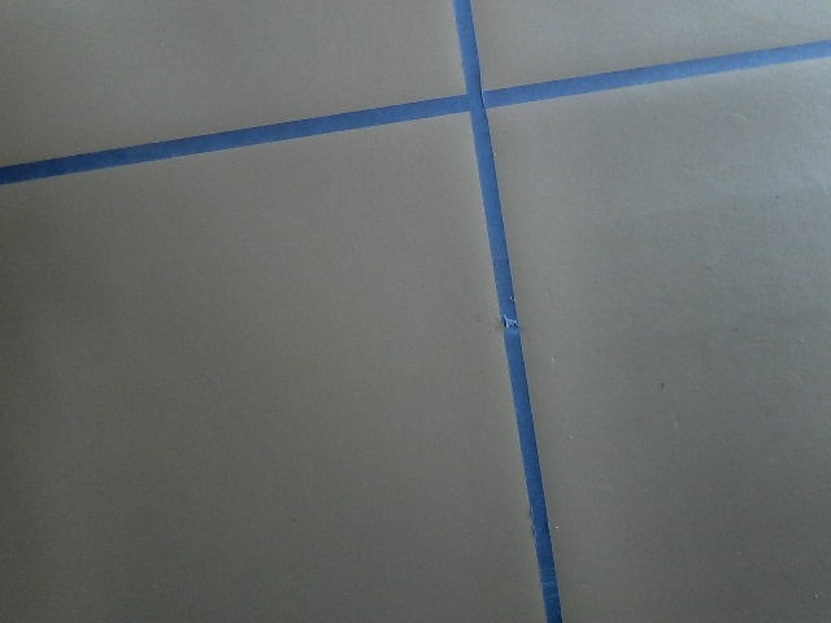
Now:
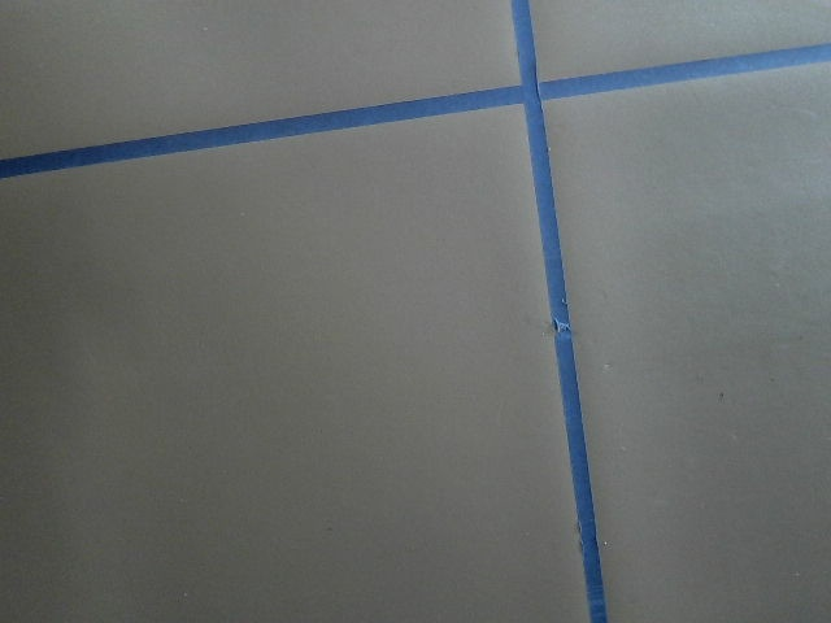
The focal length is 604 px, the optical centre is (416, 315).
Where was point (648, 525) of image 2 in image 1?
[596, 509]
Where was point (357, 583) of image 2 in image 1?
[321, 571]
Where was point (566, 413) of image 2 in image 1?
[516, 404]
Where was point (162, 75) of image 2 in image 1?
[123, 89]
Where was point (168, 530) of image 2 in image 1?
[137, 524]
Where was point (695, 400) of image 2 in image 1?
[637, 390]
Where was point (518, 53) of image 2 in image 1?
[463, 64]
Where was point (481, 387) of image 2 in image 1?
[434, 382]
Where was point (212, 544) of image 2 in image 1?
[180, 537]
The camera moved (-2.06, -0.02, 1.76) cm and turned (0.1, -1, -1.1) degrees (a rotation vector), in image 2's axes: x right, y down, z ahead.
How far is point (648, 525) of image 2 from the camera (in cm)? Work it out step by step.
Match in image 1: (596, 509)
Lens distortion: small
With the camera's turn undone = (596, 509) rotated by (-0.1, 1, 1.1) degrees = (604, 515)
Disparity in x = 604 - 648 = -44 px
Pixels from centre = 604 - 416 = 188 px
Depth = (focal length * move right - pixels from centre * move ahead) / disparity = (604 * (-2.06) - 188 * 1.76) / (-44) = (-1244.24 - 330.88) / (-44) = -1575.12 / (-44) = 35.8 cm
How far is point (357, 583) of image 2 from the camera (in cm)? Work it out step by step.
Match in image 1: (321, 571)
Lens distortion: small
With the camera's turn undone = (321, 571) rotated by (-0.1, 1, 1.1) degrees = (327, 570)
Disparity in x = 327 - 357 = -30 px
Pixels from centre = 327 - 416 = -89 px
Depth = (focal length * move right - pixels from centre * move ahead) / disparity = (604 * (-2.06) - (-89) * 1.76) / (-30) = (-1244.24 - (-156.64)) / (-30) = -1087.6 / (-30) = 36.3 cm
